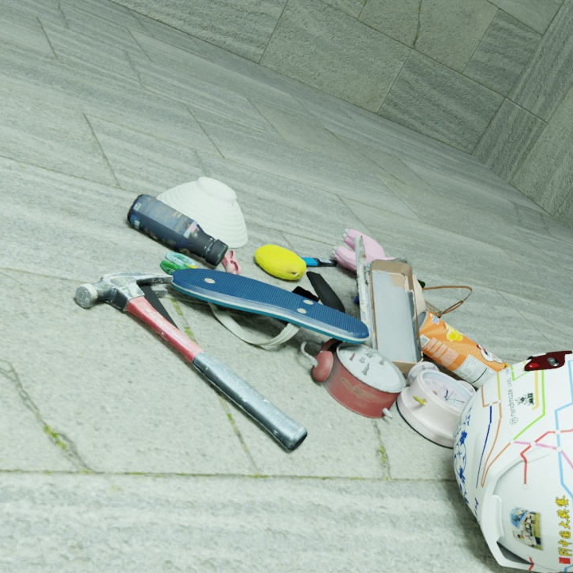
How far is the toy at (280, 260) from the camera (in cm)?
126.6
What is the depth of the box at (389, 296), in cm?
116.8
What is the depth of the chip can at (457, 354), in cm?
123.3
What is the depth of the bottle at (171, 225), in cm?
114.5
